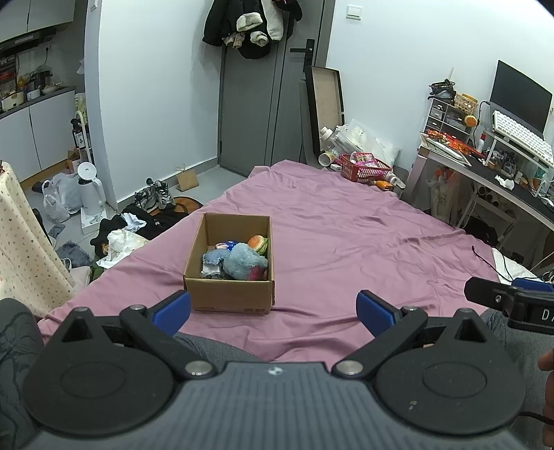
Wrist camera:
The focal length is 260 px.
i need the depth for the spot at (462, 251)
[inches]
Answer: 26.4 inches
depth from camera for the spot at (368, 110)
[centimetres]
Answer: 120.9 centimetres
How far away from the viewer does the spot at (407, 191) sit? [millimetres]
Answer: 1006 millimetres
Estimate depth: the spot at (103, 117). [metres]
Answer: 1.043 metres
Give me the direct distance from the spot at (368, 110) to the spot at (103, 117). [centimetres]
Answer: 141.6 centimetres
